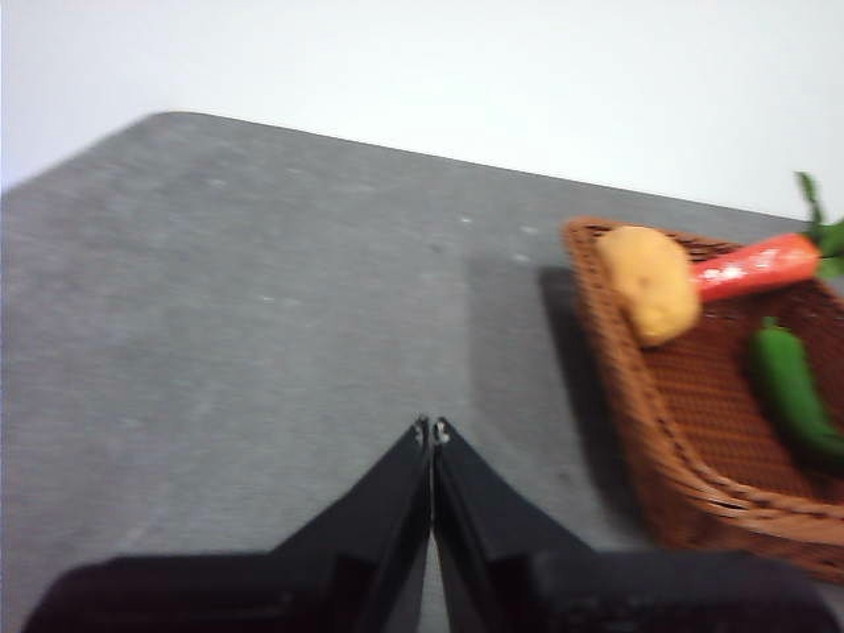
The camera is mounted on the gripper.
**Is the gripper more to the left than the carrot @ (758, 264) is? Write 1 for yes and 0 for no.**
1

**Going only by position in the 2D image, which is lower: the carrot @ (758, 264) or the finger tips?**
In the 2D image, the finger tips appear lower than the carrot @ (758, 264).

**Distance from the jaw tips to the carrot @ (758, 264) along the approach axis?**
Still 29.7 cm.

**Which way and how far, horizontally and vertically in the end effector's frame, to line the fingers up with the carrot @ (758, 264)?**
Move the gripper 23.1 cm right and 4.2 cm down.

